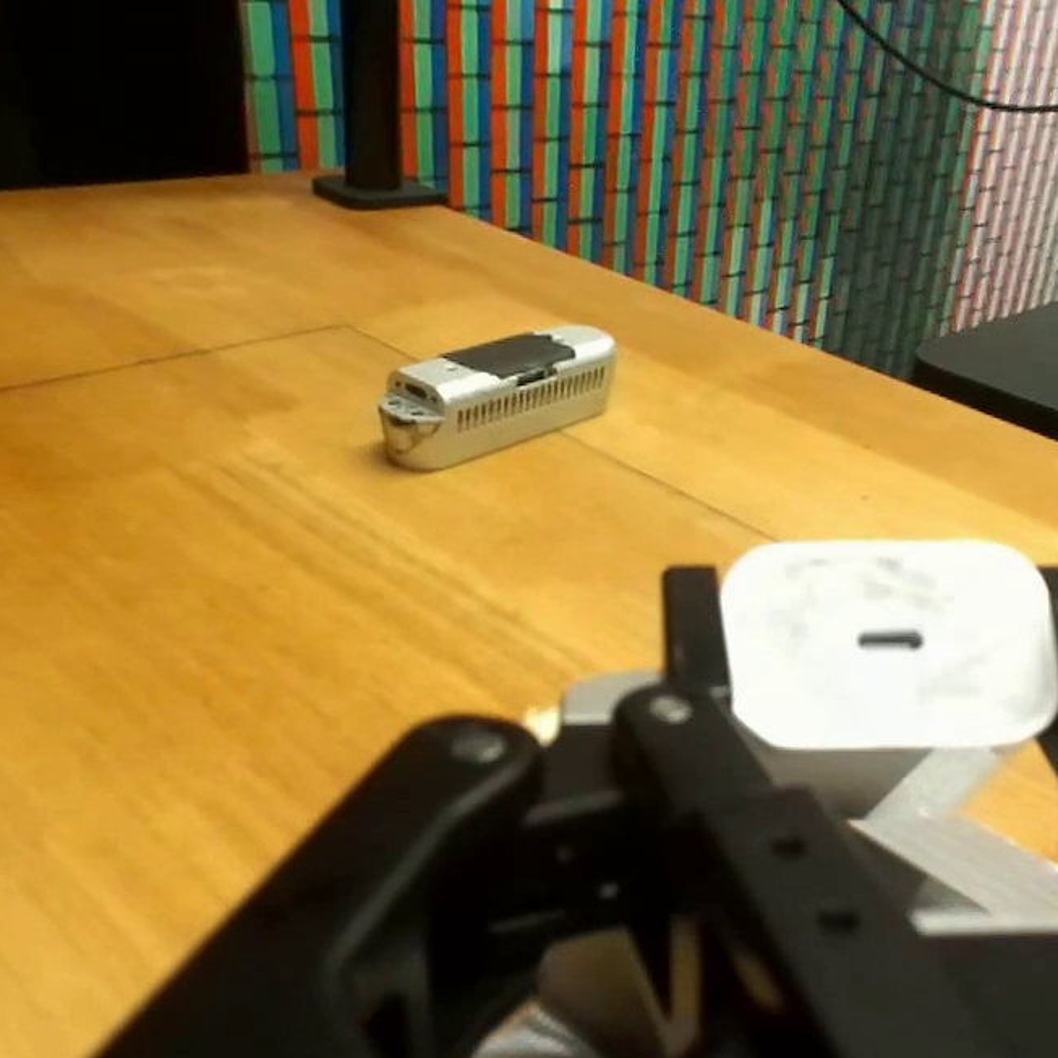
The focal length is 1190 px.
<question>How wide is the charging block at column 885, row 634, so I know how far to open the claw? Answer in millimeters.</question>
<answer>42</answer>
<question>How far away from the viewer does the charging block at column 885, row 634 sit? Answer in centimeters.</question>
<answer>15</answer>
